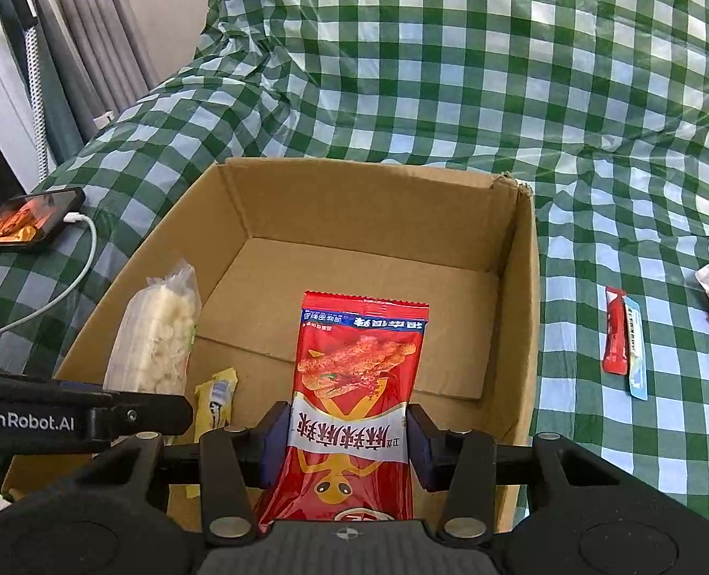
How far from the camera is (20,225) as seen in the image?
0.283 meters

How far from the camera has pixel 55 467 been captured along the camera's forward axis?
0.196 m

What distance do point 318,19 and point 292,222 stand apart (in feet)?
1.148

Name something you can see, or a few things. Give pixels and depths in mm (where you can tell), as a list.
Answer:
- open brown cardboard box (513, 303)
- red printed snack pouch (358, 388): 150 mm

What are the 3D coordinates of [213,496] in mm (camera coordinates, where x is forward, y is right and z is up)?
(62, -26, -37)

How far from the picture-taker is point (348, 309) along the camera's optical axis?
0.176 meters

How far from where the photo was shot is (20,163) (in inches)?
29.30

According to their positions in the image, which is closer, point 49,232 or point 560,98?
point 49,232

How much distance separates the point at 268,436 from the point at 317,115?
552 millimetres

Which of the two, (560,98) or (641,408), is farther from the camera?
(560,98)

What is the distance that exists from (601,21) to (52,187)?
704 mm

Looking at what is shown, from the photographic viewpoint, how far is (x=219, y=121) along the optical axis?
0.458 m

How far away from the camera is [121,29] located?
27.28 inches

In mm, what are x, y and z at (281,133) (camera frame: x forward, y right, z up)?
(545, -104, 226)

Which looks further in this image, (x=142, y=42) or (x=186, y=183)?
(x=142, y=42)

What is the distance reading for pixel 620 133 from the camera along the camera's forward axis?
44.1cm

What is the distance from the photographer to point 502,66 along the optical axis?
46.2 centimetres

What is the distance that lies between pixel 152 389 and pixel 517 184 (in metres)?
0.273
